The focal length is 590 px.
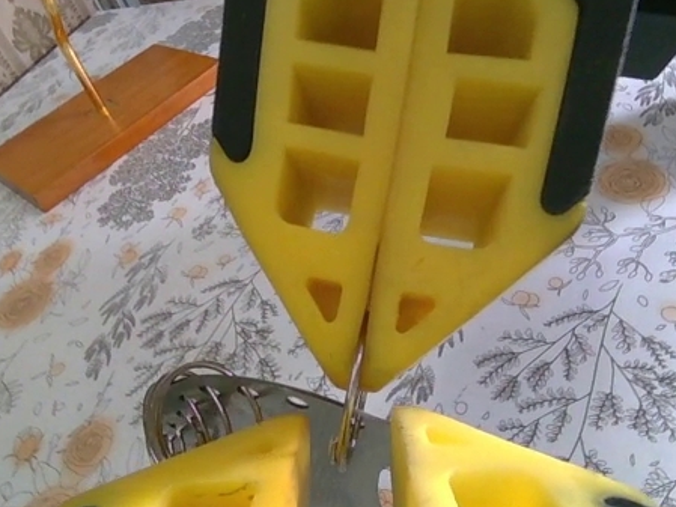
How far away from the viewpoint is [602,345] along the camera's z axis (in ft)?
0.91

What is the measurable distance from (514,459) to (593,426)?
205 millimetres

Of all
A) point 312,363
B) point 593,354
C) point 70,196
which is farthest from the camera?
point 70,196

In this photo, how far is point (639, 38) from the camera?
0.11 meters

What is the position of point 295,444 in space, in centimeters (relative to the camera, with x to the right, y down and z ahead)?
(-0.6, 2.6, 8.0)

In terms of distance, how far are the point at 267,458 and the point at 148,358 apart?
28.4 cm

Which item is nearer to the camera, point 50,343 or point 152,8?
point 50,343

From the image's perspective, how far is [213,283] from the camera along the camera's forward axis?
36.9cm

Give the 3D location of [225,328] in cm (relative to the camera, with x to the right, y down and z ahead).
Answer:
(-6.5, 4.3, 34.2)

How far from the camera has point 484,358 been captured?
0.942ft

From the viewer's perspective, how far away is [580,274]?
306 millimetres

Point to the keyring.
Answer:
[354,400]

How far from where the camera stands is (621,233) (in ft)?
1.04

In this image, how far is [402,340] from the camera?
81 mm

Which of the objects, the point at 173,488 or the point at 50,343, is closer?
the point at 173,488

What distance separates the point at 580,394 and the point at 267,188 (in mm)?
229

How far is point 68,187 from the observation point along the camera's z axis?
480mm

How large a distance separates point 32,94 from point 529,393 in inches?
24.60
